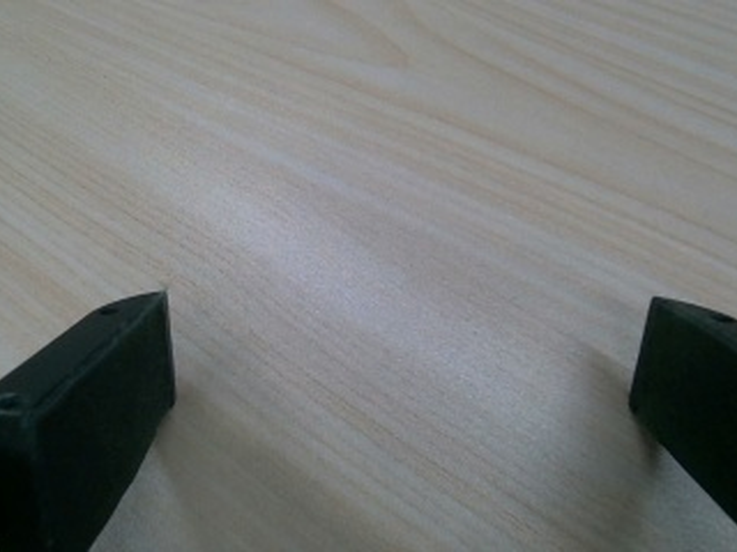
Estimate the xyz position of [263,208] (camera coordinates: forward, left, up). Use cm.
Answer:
(11.9, 2.5, 1.6)

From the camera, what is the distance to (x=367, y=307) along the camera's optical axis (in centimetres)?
10.8

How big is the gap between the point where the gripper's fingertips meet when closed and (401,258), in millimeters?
11

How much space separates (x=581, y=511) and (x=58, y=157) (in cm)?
14.2

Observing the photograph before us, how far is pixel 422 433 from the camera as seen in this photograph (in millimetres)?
96

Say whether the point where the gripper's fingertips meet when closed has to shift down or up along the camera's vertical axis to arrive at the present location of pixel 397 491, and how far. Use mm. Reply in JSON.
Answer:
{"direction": "down", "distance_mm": 33}

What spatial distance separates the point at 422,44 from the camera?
147 mm

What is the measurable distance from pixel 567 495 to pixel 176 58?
0.147 metres

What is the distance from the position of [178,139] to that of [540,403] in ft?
0.351

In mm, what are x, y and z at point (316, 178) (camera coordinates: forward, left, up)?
(123, 13, 24)

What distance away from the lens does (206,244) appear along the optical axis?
0.373ft

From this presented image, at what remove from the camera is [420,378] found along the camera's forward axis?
10.1cm

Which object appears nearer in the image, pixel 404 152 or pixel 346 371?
pixel 346 371

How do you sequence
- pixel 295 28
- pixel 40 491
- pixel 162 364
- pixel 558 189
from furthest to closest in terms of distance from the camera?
pixel 295 28 → pixel 558 189 → pixel 162 364 → pixel 40 491

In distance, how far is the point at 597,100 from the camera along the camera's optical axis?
0.139 m

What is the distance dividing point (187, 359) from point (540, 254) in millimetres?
80

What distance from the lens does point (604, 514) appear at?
0.090m

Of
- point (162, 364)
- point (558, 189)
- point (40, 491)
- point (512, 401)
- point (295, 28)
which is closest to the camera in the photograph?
point (40, 491)

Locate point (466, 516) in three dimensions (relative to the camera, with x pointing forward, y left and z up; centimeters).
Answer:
(9.0, -1.7, -4.3)

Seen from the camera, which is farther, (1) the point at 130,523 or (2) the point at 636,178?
(2) the point at 636,178

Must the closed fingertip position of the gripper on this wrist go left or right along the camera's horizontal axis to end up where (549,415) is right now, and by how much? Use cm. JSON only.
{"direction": "right", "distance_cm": 3.0}

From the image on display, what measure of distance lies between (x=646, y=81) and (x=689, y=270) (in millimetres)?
60

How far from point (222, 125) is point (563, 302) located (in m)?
0.095

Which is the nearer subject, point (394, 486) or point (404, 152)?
point (394, 486)

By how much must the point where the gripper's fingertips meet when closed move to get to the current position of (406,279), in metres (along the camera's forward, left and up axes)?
(-0.001, -0.003, 0.006)

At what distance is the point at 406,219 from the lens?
0.118 meters

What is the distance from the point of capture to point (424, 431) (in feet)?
0.316
